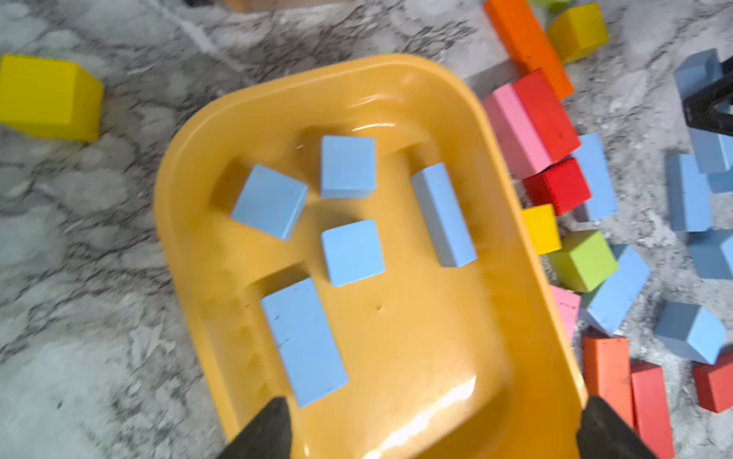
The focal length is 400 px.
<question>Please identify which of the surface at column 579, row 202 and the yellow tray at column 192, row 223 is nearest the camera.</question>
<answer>yellow tray at column 192, row 223</answer>
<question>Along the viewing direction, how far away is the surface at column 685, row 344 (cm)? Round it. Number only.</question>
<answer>26</answer>
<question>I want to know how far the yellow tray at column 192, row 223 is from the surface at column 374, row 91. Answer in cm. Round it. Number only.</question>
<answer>11</answer>
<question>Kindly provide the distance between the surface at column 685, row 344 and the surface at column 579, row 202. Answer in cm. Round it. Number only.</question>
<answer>13</answer>
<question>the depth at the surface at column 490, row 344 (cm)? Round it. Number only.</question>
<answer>26</answer>
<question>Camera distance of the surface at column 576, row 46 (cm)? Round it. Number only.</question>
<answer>26</answer>
